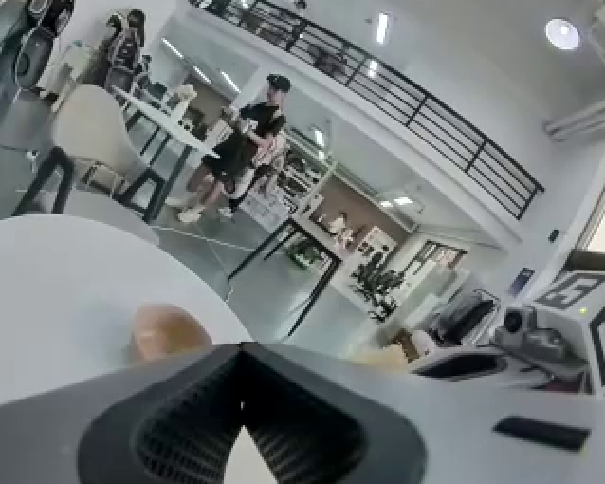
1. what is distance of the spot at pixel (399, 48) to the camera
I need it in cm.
about 453.0cm
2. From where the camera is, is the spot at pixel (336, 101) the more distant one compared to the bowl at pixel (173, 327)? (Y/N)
Y
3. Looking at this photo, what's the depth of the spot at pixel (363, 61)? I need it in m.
about 4.557m
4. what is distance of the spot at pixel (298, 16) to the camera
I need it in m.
about 4.420m
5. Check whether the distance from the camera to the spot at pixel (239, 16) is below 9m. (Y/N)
Y
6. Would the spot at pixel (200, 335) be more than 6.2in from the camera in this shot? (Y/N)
Y
